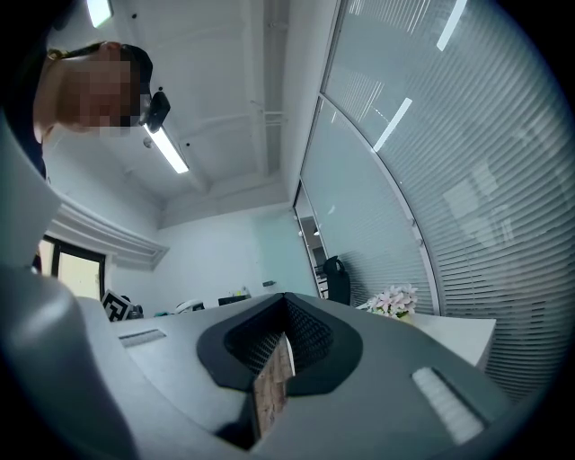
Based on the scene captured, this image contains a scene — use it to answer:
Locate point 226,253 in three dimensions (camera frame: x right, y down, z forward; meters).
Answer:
(-1.150, 0.499, 2.367)

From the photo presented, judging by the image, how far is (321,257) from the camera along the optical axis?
2470 millimetres

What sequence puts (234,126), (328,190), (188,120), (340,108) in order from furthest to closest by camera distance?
(234,126) > (188,120) > (328,190) > (340,108)

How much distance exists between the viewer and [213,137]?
1.957 m

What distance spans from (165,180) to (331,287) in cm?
362.4

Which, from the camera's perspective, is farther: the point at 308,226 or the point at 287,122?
the point at 308,226

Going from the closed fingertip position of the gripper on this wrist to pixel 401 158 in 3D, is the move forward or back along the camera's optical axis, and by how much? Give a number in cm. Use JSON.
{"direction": "forward", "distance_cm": 37.4}

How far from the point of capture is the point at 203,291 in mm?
2095

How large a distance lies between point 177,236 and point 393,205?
342.3 centimetres

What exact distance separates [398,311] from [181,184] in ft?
12.526

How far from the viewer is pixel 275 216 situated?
2706 millimetres

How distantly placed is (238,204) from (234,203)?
10.7 centimetres

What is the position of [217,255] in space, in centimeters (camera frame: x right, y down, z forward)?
(-132.6, 53.6, 234.2)

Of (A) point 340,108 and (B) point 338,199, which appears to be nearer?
(A) point 340,108

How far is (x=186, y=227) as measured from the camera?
2477 mm

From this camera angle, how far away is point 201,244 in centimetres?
238.1

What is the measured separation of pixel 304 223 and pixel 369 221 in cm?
189.8

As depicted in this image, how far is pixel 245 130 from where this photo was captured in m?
2.069

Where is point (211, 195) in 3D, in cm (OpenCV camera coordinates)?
(-176.9, -73.0, 282.4)

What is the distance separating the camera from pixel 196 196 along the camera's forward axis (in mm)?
2793

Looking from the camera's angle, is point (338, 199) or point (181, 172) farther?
point (181, 172)

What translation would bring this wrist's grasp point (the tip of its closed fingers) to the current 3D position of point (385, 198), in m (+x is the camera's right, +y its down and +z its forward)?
(0.538, -0.211, 0.530)

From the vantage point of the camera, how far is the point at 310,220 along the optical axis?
2.690 metres

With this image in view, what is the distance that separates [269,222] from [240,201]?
82.6 cm

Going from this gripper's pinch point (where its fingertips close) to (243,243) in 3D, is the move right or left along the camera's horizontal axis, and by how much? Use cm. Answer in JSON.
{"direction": "left", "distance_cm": 84.8}

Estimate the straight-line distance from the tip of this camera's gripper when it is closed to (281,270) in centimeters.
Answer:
235.7

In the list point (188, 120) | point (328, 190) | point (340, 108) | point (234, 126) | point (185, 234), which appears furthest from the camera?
point (185, 234)
